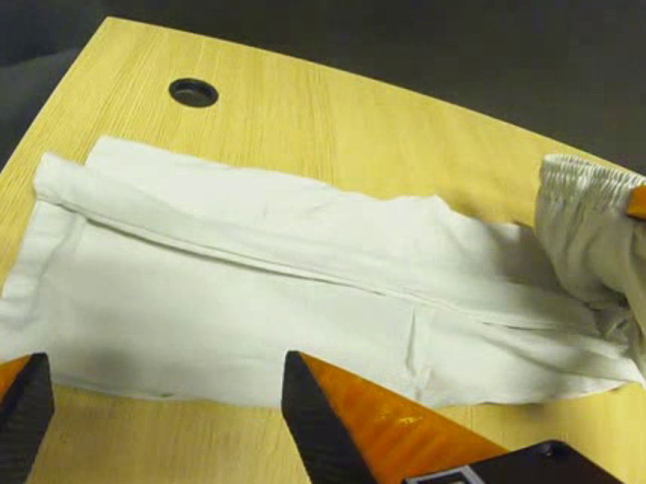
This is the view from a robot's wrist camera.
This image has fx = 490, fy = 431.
| sensor-to-pixel column 427, row 213 distance | 537 mm |
| pixel column 46, row 477 to pixel column 165, row 430 dist | 87 mm |
| depth difference (pixel column 513, row 267 farther than pixel column 46, row 477) | 309 mm |
| distance from pixel column 3, row 198 to pixel column 427, row 213 | 435 mm |
| estimated 3D distance, pixel column 269, row 56 to pixel column 513, row 267 | 469 mm |
| distance to pixel column 269, row 56 minus distance to pixel column 165, row 430 | 365 mm |
| depth to pixel column 89, row 80 | 487 mm |
| pixel column 3, row 198 camera distance | 346 mm |
